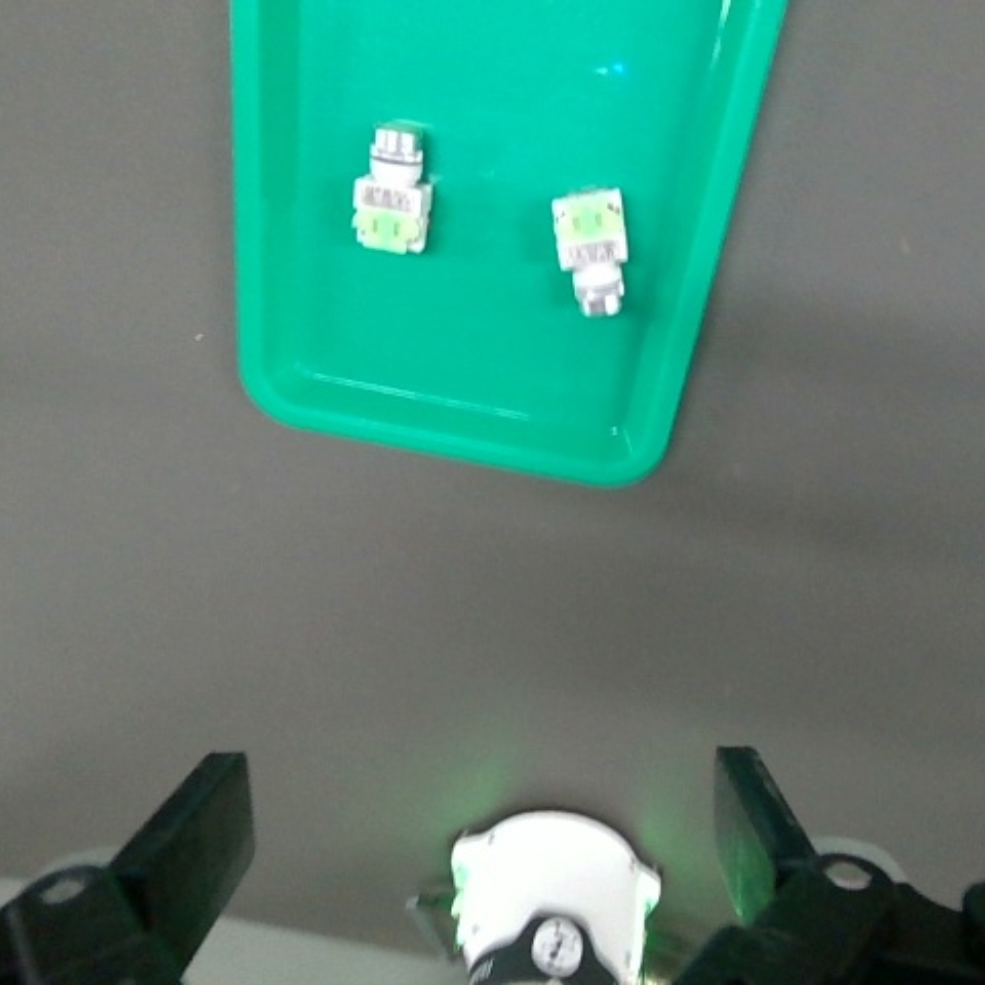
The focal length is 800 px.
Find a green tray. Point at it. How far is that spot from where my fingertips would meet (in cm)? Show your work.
Where the fingertips would meet: at (485, 802), depth ≈ 16.4 cm
Green tray: at (458, 349), depth ≈ 50.2 cm
Forward = object depth - fingertip depth = 50.2 - 16.4 = 33.8 cm
Right of the fingertips ≈ -3.8 cm
Down from the fingertips ≈ -15.8 cm
Distance = √(forward² + right² + down²) = √(33.8² + (-3.8)² + (-15.8)²) = 37.5 cm
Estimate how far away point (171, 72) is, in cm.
44.0
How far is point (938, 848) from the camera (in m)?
0.668
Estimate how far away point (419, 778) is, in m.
0.694
